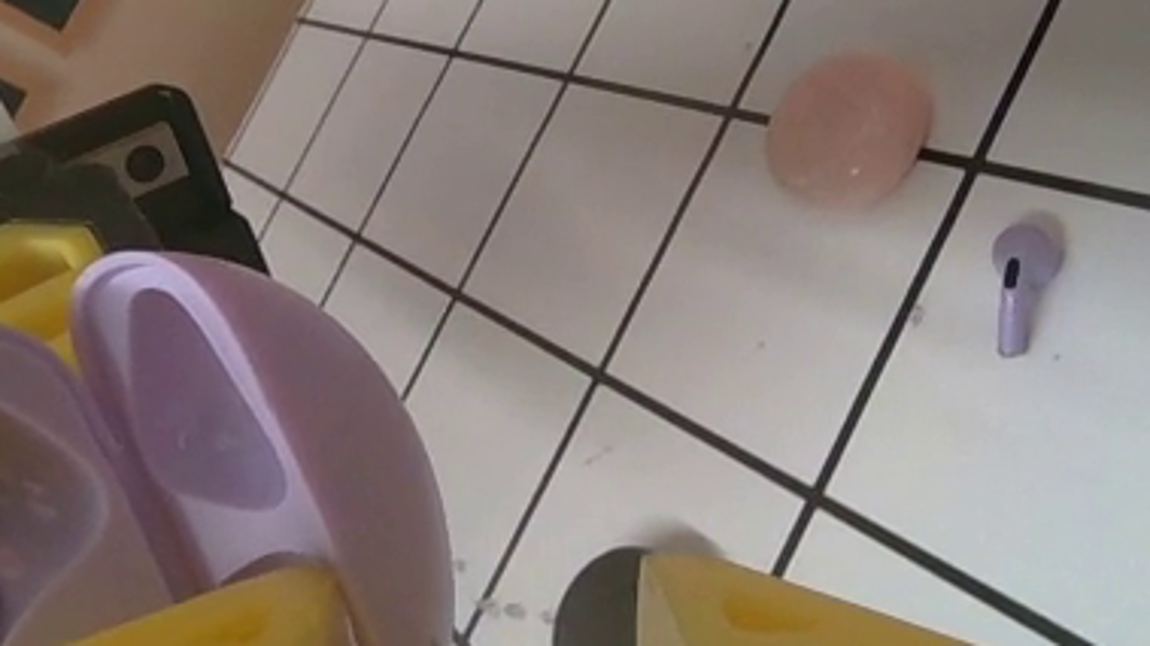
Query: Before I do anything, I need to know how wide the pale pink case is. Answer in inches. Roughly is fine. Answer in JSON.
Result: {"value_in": 2}
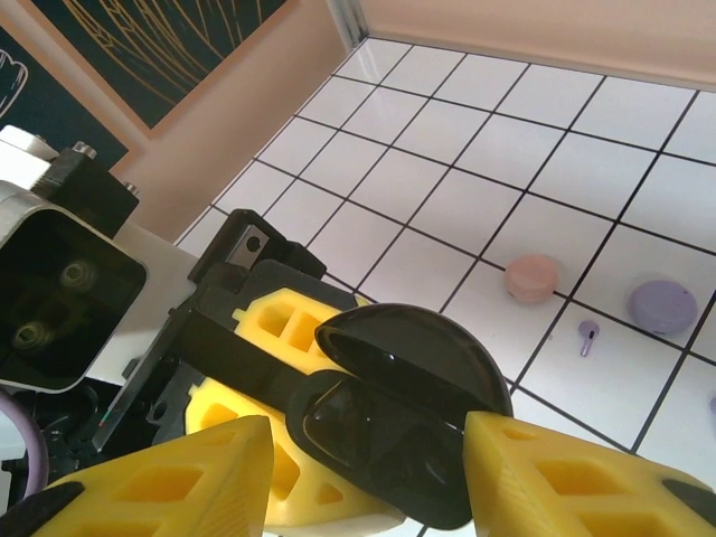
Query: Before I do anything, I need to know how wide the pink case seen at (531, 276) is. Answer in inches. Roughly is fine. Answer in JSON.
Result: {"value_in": 2}
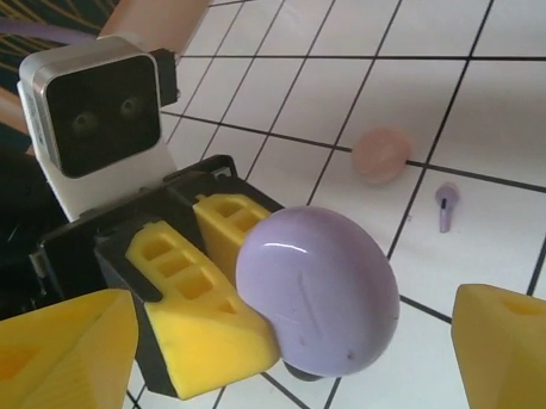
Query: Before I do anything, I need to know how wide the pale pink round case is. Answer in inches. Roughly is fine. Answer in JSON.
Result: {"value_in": 2}
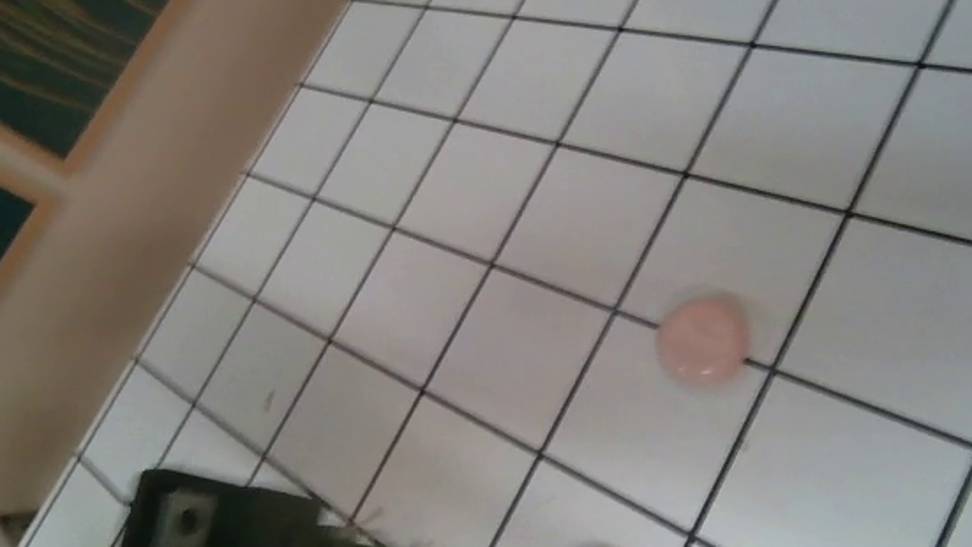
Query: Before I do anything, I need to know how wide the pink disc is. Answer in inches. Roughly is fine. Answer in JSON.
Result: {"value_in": 2}
